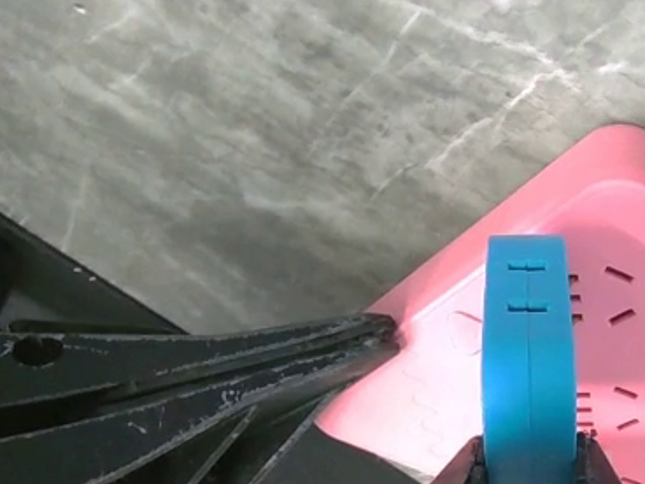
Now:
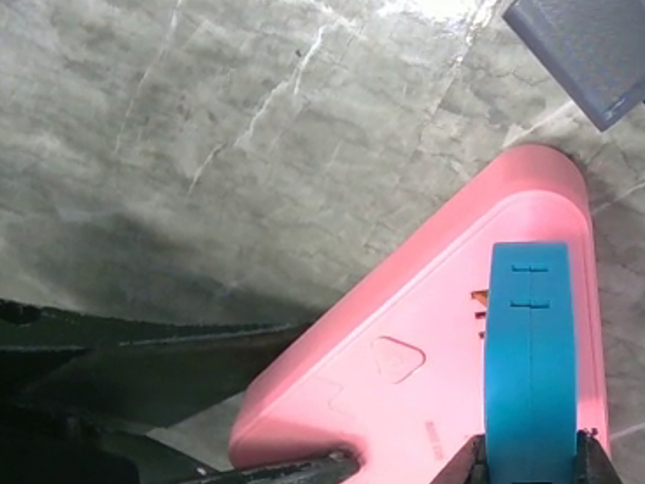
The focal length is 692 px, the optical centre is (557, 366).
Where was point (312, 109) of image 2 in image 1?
[510, 146]
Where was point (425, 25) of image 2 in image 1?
[642, 88]
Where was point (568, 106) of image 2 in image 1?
out of view
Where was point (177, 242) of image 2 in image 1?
[350, 240]
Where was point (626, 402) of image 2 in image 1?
out of view
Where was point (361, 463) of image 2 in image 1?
hidden
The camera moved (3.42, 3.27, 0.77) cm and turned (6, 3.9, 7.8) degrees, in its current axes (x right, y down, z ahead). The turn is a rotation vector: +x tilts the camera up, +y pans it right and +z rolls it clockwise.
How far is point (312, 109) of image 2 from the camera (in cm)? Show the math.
Match in image 1: (510, 146)
Lens distortion: small
With the camera's turn undone = (510, 146) rotated by (-6, -3.9, -7.8) degrees = (440, 233)
Parallax in x = 440 − 312 = 128 px
Pixels from centre = 440 − 557 = -117 px
Depth = (focal length × move right − pixels from centre × move ahead) / parallax = (692 × 3.42 − (-117) × 0.77) / 128 = (2366.64 − (-90.09)) / 128 = 2456.73 / 128 = 19.2 cm
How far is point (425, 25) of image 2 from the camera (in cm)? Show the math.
Match in image 1: (642, 88)
Lens distortion: small
With the camera's turn undone = (642, 88) rotated by (-6, -3.9, -7.8) degrees = (560, 164)
Parallax in y = 164 − 25 = 139 px
Pixels from centre = 164 − 366 = -202 px
Depth = (focal length × move down − pixels from centre × move ahead) / parallax = (692 × 3.27 − (-202) × 0.77) / 139 = (2262.84 − (-155.54)) / 139 = 2418.38 / 139 = 17.4 cm
